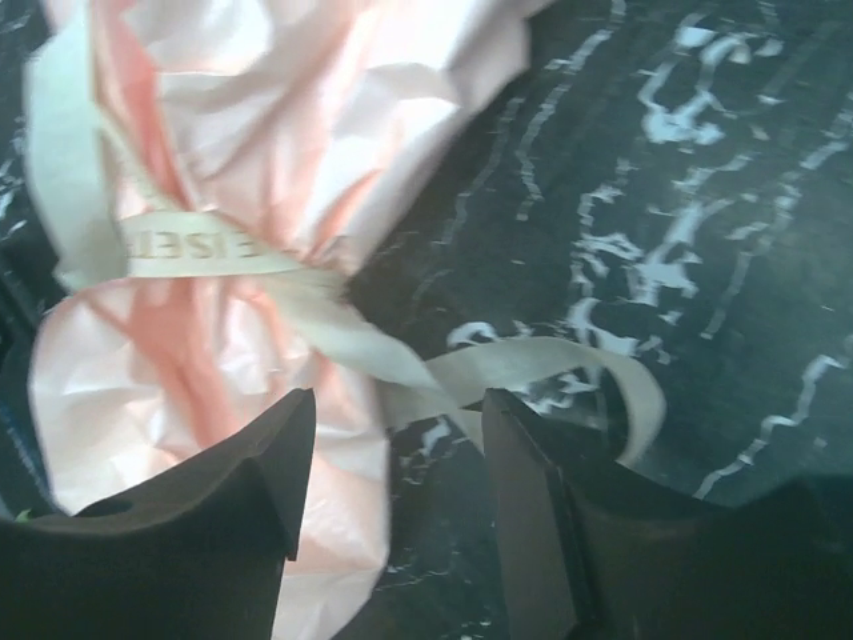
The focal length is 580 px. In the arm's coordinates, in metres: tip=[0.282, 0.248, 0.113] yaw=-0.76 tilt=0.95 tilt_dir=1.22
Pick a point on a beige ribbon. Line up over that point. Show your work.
Beige ribbon: at (209, 250)
Spot straight below the gripper: (514, 365)
Error right in the image: about -0.086 m
Error up in the image: about 0.045 m
Image right, in the arm's axes = (cos(yaw), sin(yaw)) = (cos(-0.76), sin(-0.76)) = (0.725, -0.689)
Image up, in the arm's axes = (-sin(yaw), cos(yaw)) = (0.689, 0.725)
Move = error right * image right + error up * image up = -0.086 * (0.725, -0.689) + 0.045 * (0.689, 0.725) = (-0.031, 0.092) m
New position = tip + move = (0.282, 0.248) + (-0.031, 0.092) = (0.251, 0.340) m
Distance to move = sqrt((-0.031)^2 + 0.092^2) = 0.097 m
Lined up to begin with (within 0.02 m)? 0.097 >= 0.02, so no
